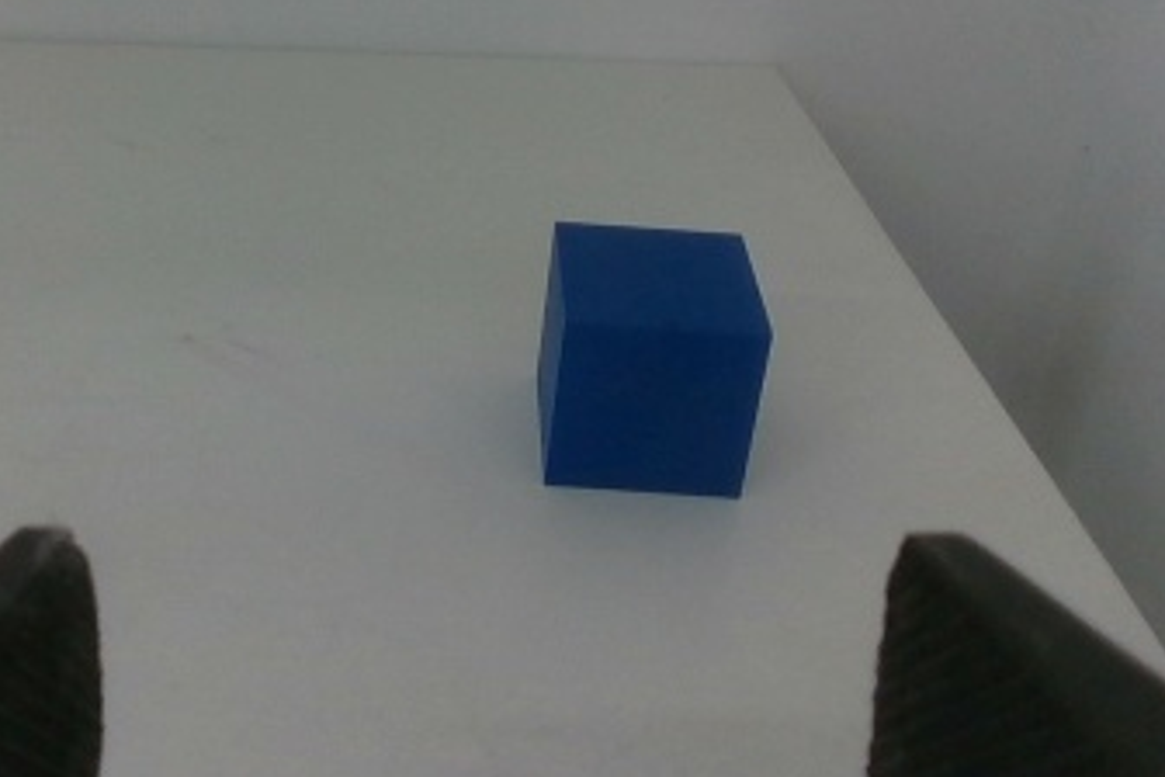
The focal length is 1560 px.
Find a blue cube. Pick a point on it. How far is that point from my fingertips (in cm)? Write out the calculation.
Where the fingertips would meet: at (490, 646), depth ~ 11.9 cm
Blue cube: at (650, 355), depth ~ 36.9 cm
Ahead = object depth - fingertip depth = 36.9 - 11.9 = 25.0 cm
Right of the fingertips ~ 5.3 cm
Down from the fingertips ~ -0.1 cm
Distance = sqrt(ahead**2 + right**2 + down**2) = sqrt(25.0**2 + 5.3**2 + (-0.1)**2) = 25.6 cm
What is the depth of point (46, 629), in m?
0.104
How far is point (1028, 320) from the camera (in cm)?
71.5
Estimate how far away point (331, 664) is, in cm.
33.4
